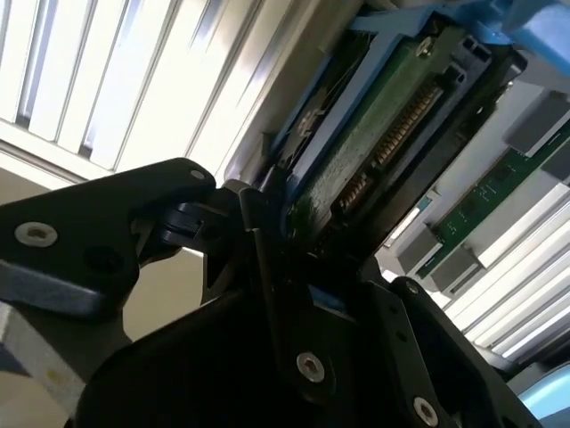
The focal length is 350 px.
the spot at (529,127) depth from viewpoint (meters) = 0.217
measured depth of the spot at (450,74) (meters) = 0.096
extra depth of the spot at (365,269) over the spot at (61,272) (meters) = 0.057
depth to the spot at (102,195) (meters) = 0.087
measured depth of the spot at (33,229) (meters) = 0.069
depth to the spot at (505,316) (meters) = 0.321
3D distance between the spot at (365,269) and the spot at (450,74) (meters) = 0.066
